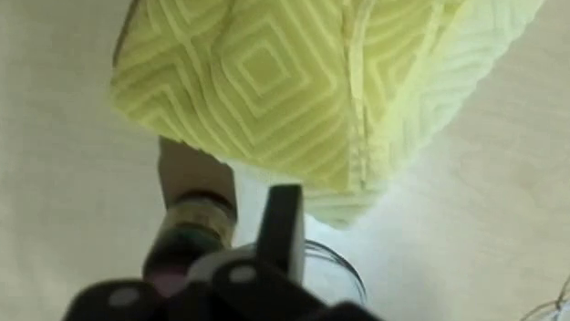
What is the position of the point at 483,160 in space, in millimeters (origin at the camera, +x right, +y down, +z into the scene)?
(131, 0, 430)

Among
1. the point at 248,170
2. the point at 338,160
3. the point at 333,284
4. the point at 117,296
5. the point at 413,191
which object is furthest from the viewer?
the point at 333,284

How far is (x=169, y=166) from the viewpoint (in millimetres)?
451

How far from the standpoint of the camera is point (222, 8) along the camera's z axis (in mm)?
364

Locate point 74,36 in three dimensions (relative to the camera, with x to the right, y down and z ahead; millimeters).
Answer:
(-124, -75, 415)

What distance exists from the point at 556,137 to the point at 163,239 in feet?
0.840

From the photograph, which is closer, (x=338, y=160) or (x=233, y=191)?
(x=338, y=160)

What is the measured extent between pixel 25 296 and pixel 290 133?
262 mm

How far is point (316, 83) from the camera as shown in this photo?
35.8 cm

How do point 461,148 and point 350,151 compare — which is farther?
point 461,148

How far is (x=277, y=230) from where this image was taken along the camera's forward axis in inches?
5.27

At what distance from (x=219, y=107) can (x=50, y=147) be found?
0.139 m

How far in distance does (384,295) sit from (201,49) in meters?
0.230

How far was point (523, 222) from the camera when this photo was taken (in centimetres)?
45.0

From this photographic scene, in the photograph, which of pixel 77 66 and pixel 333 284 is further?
pixel 333 284

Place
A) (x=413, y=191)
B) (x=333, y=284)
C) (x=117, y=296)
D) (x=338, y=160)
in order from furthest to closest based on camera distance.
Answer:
(x=333, y=284), (x=413, y=191), (x=338, y=160), (x=117, y=296)

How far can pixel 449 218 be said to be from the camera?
17.84 inches

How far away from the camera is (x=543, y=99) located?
40.7 cm

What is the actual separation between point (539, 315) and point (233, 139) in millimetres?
272

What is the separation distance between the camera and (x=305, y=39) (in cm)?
35.0

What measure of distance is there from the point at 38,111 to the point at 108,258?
0.115m

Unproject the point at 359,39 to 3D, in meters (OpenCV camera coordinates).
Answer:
(0.041, -0.066, 0.359)

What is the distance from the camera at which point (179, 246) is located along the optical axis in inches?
15.81
